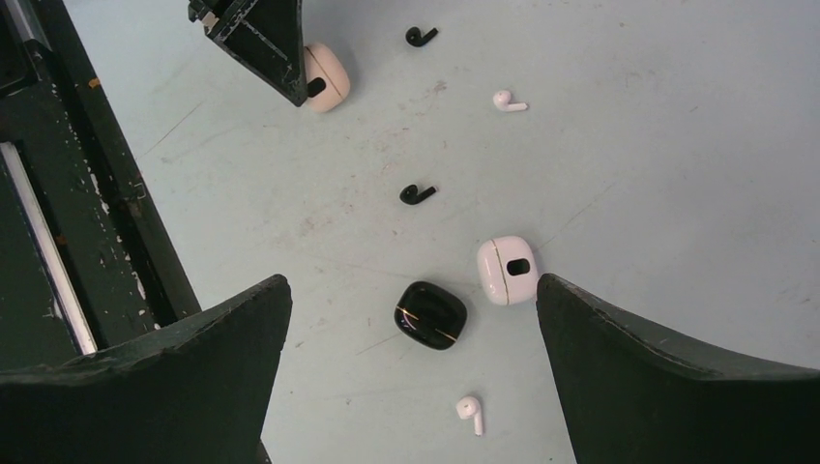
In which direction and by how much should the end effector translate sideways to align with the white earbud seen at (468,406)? 4.3 centimetres right.
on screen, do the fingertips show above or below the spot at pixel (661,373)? Above.
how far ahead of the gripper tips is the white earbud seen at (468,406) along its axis 1.8 centimetres.
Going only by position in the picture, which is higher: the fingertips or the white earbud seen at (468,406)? The fingertips.
